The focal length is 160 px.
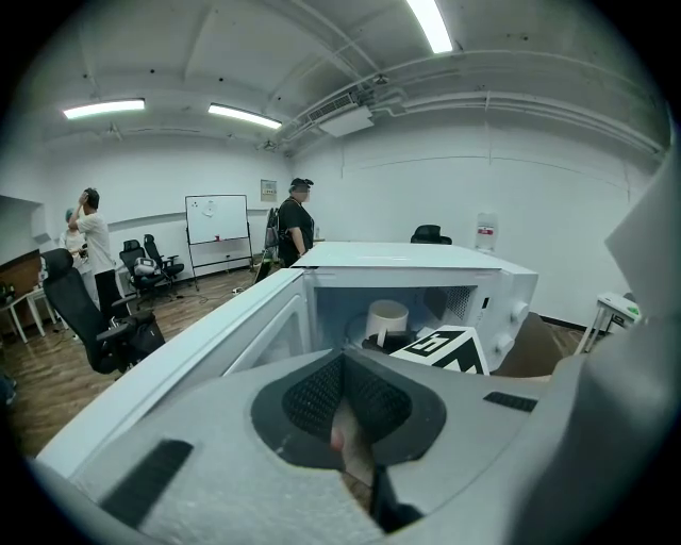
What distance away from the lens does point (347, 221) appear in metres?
3.20

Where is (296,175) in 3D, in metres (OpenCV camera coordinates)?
(-1.190, -2.570, 3.880)

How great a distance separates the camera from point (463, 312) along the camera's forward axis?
260 mm

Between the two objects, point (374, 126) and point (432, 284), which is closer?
point (432, 284)

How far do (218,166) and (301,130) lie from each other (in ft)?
6.38

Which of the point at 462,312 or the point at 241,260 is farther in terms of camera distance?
the point at 241,260

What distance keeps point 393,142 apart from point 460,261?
119.70 inches

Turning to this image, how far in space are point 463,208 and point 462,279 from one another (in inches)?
95.31

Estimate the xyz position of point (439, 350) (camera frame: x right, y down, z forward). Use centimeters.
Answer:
(9.7, 7.9, 13.4)

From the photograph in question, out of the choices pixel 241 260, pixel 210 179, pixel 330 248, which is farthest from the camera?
pixel 241 260

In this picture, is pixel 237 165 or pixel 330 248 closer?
pixel 330 248

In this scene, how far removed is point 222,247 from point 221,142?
7.830ft

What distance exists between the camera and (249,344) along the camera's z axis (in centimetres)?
10.5

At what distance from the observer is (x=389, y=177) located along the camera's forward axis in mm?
2456

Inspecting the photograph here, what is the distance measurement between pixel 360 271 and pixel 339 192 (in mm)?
3369

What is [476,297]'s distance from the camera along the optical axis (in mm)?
234

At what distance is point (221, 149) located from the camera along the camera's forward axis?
2.53 meters

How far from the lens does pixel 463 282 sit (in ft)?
0.74

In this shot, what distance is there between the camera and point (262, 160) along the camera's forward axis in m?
3.32

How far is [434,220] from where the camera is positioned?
2177mm

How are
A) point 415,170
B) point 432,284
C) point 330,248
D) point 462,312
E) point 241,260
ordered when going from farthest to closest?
point 241,260 → point 415,170 → point 330,248 → point 462,312 → point 432,284

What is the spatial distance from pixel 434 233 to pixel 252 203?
3.87 m

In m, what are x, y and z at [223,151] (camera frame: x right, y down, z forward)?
(-2.557, -2.613, 2.586)
